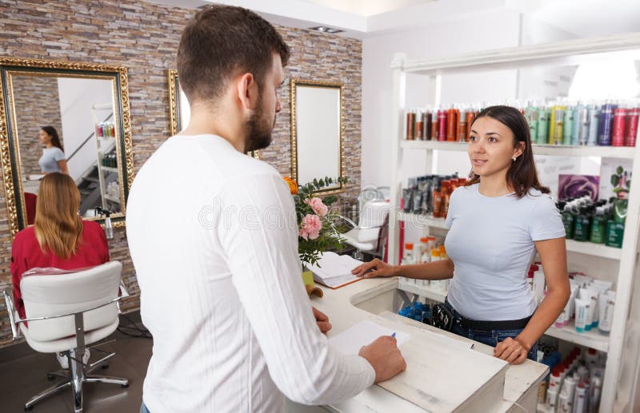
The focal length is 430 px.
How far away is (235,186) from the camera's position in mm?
640

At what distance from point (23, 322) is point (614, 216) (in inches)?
120

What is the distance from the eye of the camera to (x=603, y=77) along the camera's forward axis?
4914mm

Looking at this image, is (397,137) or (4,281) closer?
(397,137)

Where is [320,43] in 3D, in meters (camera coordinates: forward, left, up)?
(4.72, 0.00, 1.77)

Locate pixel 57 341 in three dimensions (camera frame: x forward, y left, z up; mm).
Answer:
(2389, 1444, -743)

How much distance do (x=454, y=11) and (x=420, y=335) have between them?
150 inches

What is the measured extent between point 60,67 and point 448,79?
11.1ft

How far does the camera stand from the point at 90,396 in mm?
2639

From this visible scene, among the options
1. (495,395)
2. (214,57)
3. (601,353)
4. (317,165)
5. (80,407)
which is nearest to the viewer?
(214,57)

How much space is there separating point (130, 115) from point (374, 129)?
2766 mm

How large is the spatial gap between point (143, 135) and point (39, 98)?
750mm

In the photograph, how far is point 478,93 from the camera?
13.7 feet

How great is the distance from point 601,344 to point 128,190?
3.27 m

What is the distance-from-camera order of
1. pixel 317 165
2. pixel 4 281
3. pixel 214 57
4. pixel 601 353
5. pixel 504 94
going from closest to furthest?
pixel 214 57 → pixel 601 353 → pixel 4 281 → pixel 504 94 → pixel 317 165

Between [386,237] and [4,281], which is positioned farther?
[386,237]

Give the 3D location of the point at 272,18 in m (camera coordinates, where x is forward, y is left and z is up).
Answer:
(4.07, 0.45, 1.76)

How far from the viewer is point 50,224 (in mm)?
2477

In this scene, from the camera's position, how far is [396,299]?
195 cm

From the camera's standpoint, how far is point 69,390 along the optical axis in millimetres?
2730

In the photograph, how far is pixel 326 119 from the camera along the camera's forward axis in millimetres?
4941

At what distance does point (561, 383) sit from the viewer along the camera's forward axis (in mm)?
2002

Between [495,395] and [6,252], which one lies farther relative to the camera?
[6,252]
